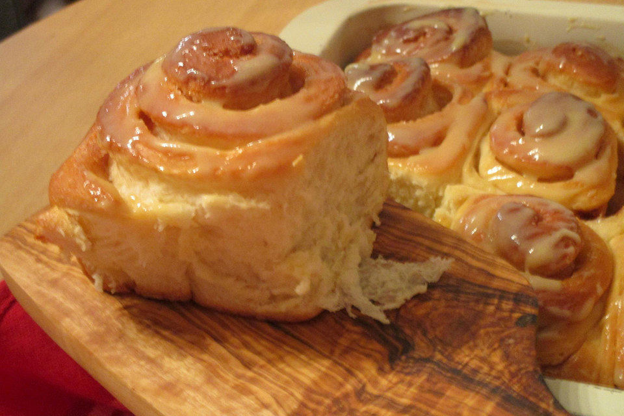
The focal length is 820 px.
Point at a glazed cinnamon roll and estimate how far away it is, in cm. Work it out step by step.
Location: (226, 181)
Edges: (52, 196), (385, 165)
Span in the image = √((385 - 52)² + (196 - 165)²) = 334 px
True span ≈ 9.8 cm
Depth = focal length · true span / span in the image = 820 · 9.8 / 334 = 24.1 cm
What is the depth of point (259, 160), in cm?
22.4
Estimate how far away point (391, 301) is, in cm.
26.3
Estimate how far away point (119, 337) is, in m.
0.25
